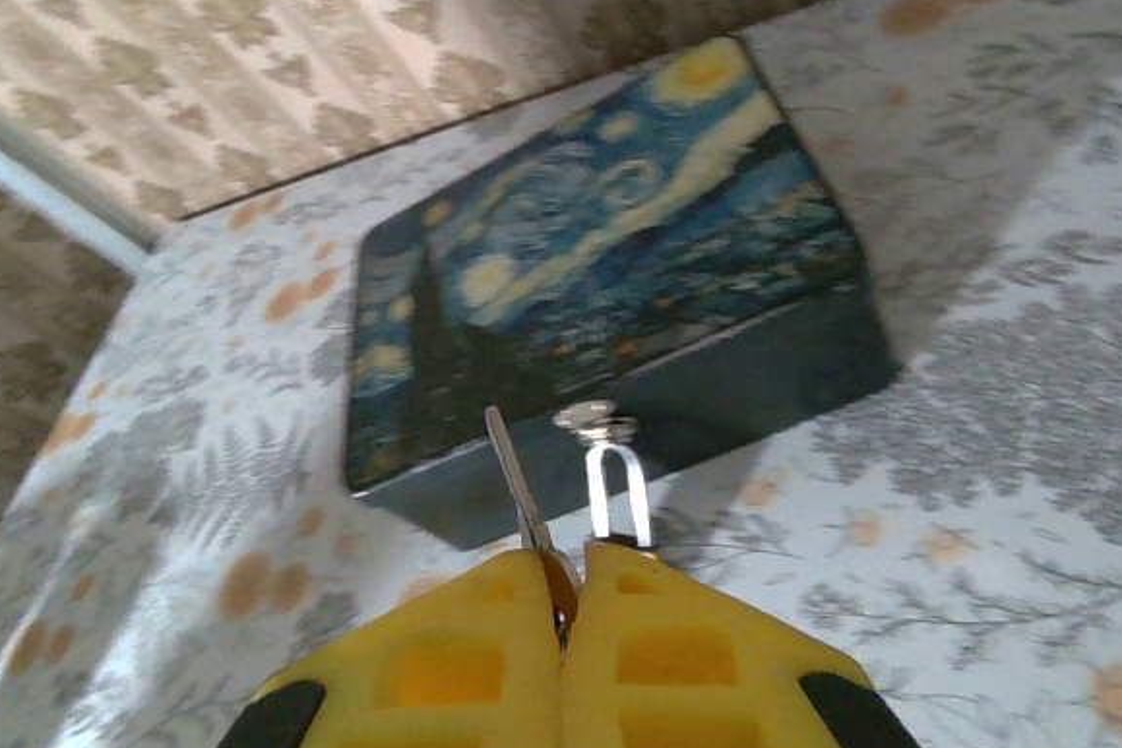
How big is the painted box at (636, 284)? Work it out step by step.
Real size ≈ 23.8 cm
Opposite edges: (349, 412), (832, 197)
Size in pixels = sqrt((832 - 349)^2 + (412 - 197)^2) = 529 px
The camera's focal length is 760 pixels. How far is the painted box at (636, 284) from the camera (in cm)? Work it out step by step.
Distance from the camera = focal length * real size / size in pixels = 760 * 23.8 / 529 = 34.2 cm
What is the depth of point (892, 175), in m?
0.389
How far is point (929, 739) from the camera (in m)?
0.253
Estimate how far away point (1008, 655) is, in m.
0.255
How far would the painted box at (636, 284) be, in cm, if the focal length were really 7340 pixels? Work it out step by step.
Distance from the camera = focal length * real size / size in pixels = 7340 * 23.8 / 529 = 330.2 cm
